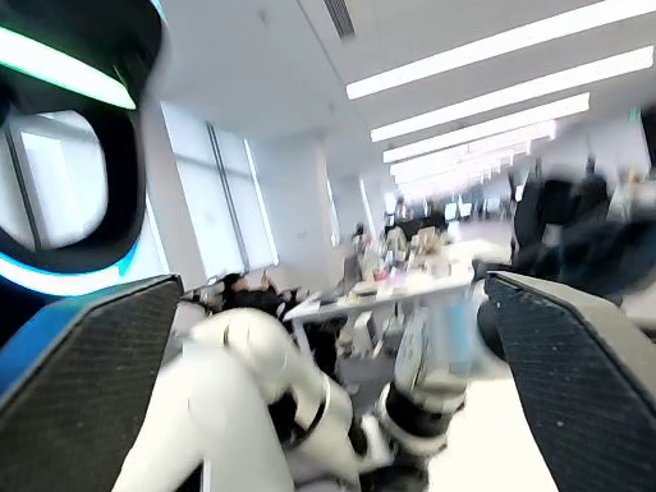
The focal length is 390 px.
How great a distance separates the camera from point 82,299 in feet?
0.22

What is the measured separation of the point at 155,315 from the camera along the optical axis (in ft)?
0.28

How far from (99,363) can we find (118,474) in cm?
2.3

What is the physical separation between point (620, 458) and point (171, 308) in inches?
3.53

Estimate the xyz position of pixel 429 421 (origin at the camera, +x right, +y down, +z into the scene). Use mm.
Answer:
(99, 172, 375)

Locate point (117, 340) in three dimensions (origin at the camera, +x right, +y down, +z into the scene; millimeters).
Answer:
(-38, 17, 69)

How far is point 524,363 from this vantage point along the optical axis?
3.25 inches

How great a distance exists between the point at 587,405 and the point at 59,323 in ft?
0.28

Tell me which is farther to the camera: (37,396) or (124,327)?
(124,327)

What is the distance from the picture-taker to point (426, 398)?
35.6 centimetres

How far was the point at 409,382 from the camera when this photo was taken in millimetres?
359

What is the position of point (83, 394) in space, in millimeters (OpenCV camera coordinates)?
(-38, 23, 60)

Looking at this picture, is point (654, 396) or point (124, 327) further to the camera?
point (124, 327)

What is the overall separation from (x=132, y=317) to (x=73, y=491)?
1.16 inches

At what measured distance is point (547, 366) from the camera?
0.07m

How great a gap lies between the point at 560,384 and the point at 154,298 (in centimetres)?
8.3

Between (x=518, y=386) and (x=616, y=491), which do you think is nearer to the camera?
(x=616, y=491)

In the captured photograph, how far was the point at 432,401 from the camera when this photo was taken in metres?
0.35

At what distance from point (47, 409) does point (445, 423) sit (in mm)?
392

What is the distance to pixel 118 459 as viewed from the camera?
0.07 meters

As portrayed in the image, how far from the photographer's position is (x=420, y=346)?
1.117ft
